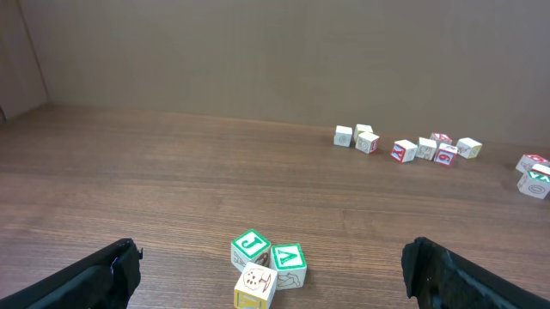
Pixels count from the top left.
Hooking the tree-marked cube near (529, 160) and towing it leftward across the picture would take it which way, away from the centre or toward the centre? toward the centre
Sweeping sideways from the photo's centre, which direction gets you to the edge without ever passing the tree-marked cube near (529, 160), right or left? left
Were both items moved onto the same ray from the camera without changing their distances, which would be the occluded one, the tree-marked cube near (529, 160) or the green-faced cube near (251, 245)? the tree-marked cube
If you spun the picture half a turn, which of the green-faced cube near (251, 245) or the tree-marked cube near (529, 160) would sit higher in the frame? the green-faced cube
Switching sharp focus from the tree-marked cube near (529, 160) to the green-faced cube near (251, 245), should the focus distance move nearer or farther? nearer
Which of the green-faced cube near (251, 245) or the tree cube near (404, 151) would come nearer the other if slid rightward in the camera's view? the green-faced cube
